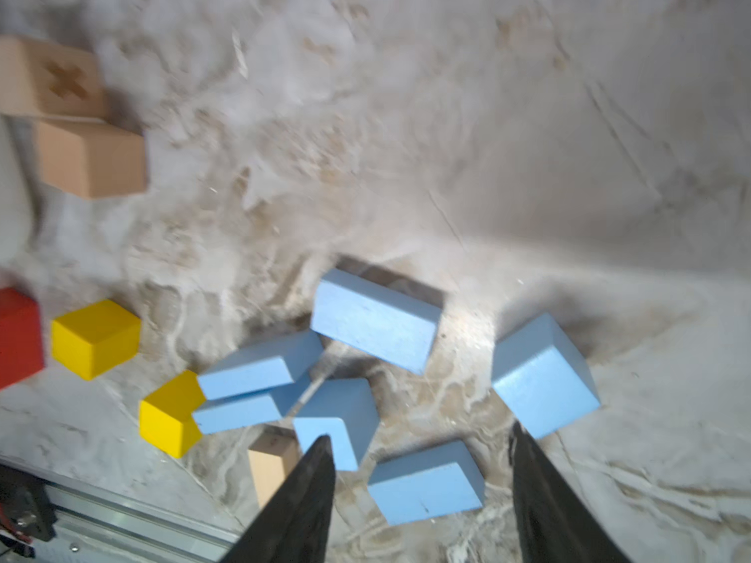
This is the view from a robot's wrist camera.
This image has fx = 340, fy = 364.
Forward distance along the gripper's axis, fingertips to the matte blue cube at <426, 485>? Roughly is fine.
roughly 5 centimetres

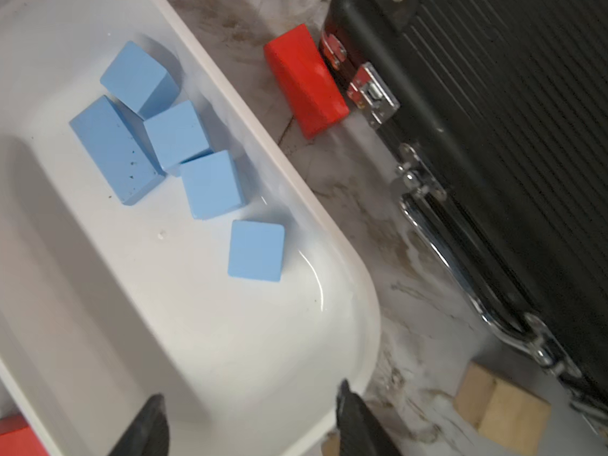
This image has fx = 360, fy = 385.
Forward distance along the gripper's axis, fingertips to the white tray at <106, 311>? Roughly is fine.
roughly 11 centimetres

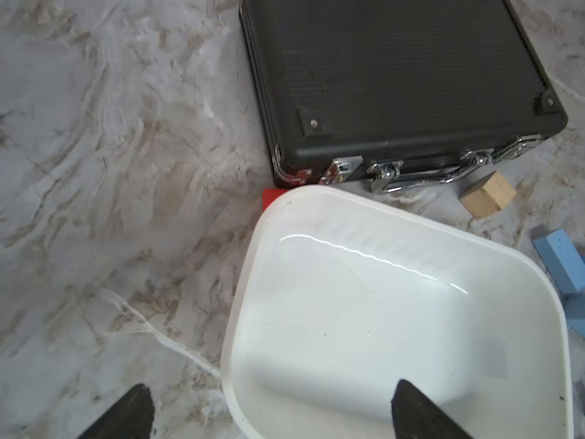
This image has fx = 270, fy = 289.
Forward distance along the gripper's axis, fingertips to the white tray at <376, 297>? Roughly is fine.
roughly 14 centimetres

